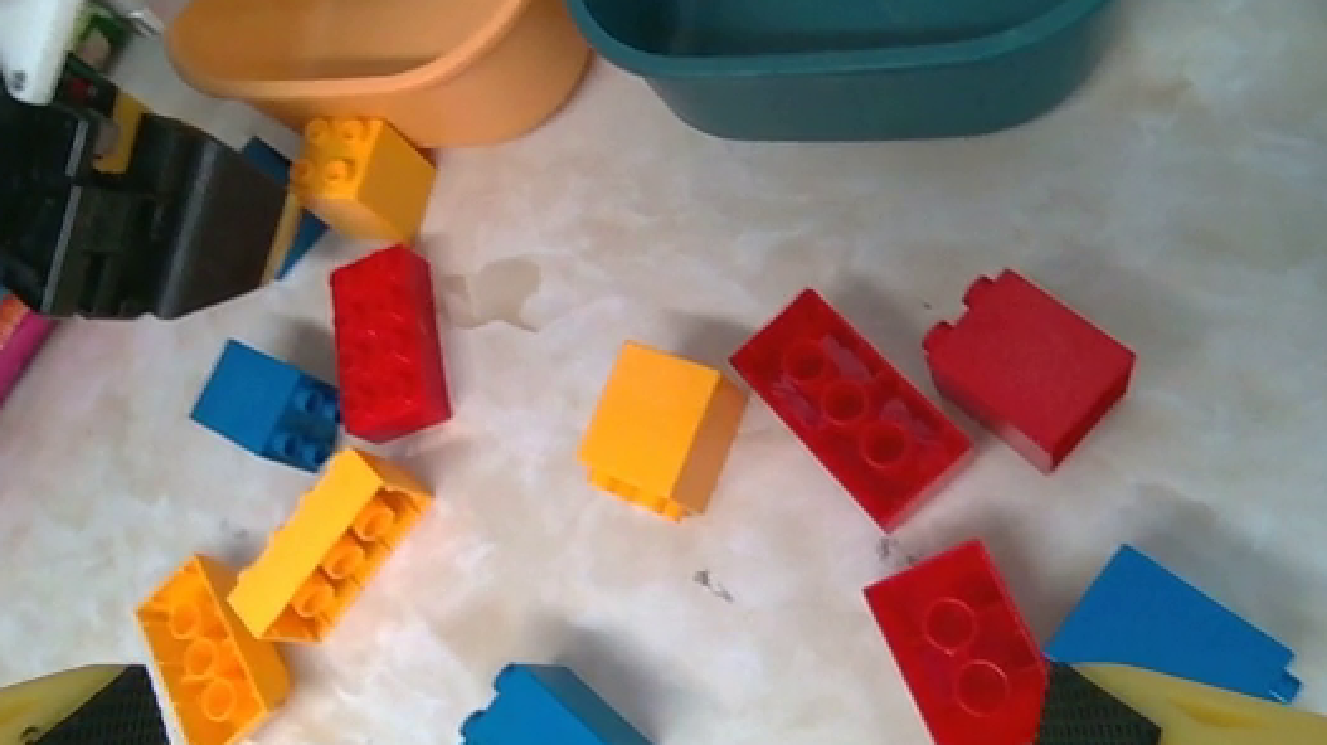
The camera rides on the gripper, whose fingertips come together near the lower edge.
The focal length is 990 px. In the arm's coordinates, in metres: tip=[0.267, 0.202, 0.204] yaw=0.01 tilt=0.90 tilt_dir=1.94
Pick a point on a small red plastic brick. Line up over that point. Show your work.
Small red plastic brick: pixel (958, 638)
Going straight down, the gripper lands at: (898, 720)
Gap right in the picture: about 0.019 m
Gap up in the picture: about 0.019 m
Picture right, in the arm's axes = (cos(yaw), sin(yaw)) = (cos(0.01), sin(0.01)) = (1.000, 0.010)
Picture up, in the arm's axes = (-sin(yaw), cos(yaw)) = (-0.010, 1.000)
Move = gap right * picture right + gap up * picture up = 0.019 * (1.000, 0.010) + 0.019 * (-0.010, 1.000) = (0.019, 0.019) m
New position = tip + move = (0.267, 0.202) + (0.019, 0.019) = (0.286, 0.221) m
Distance to move = sqrt(0.019^2 + 0.019^2) = 0.027 m
Lined up already (within 0.02 m)? 0.027 >= 0.02, so no
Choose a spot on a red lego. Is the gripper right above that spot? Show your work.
Red lego: pixel (880, 436)
Going straight down, the gripper lands at: (898, 720)
Gap right in the picture: about 0.006 m
Gap up in the picture: about 0.072 m
Picture right, in the arm's axes = (cos(yaw), sin(yaw)) = (cos(0.01), sin(0.01)) = (1.000, 0.010)
Picture up, in the arm's axes = (-sin(yaw), cos(yaw)) = (-0.010, 1.000)
Move = gap right * picture right + gap up * picture up = 0.006 * (1.000, 0.010) + 0.072 * (-0.010, 1.000) = (0.005, 0.072) m
New position = tip + move = (0.267, 0.202) + (0.005, 0.072) = (0.272, 0.274) m
Distance to move = sqrt(0.005^2 + 0.072^2) = 0.072 m
Lined up (within 0.02 m)? 0.072 >= 0.02, so no
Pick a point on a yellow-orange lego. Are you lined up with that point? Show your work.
Yellow-orange lego: pixel (666, 419)
Going straight down, the gripper lands at: (898, 720)
Gap right in the picture: about -0.050 m
Gap up in the picture: about 0.081 m
Picture right, in the arm's axes = (cos(yaw), sin(yaw)) = (cos(0.01), sin(0.01)) = (1.000, 0.010)
Picture up, in the arm's axes = (-sin(yaw), cos(yaw)) = (-0.010, 1.000)
Move = gap right * picture right + gap up * picture up = -0.050 * (1.000, 0.010) + 0.081 * (-0.010, 1.000) = (-0.051, 0.081) m
New position = tip + move = (0.267, 0.202) + (-0.051, 0.081) = (0.216, 0.283) m
Distance to move = sqrt((-0.051)^2 + 0.081^2) = 0.096 m
Lined up (within 0.02 m)? 0.096 >= 0.02, so no
